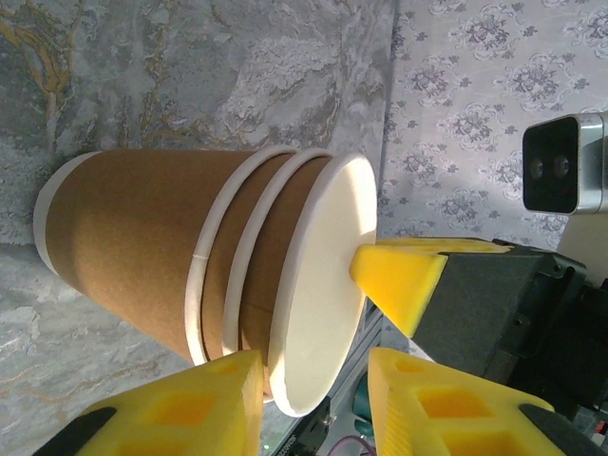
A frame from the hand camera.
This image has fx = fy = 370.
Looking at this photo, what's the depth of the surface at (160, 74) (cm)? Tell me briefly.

The estimated depth of the surface at (160, 74) from the camera is 18.5 centimetres.

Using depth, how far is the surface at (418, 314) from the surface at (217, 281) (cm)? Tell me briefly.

The straight-line distance between the surface at (418, 314) and the surface at (217, 281) is 7.9 centimetres.

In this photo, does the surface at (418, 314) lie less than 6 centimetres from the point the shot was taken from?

no

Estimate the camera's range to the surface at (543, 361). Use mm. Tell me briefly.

The camera sees the surface at (543, 361) at a depth of 141 millimetres.

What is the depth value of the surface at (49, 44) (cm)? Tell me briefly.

In this image, the depth of the surface at (49, 44) is roughly 14.2 centimetres.

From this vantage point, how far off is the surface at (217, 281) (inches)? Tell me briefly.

Relative to the camera, the surface at (217, 281) sits at a depth of 3.9 inches.

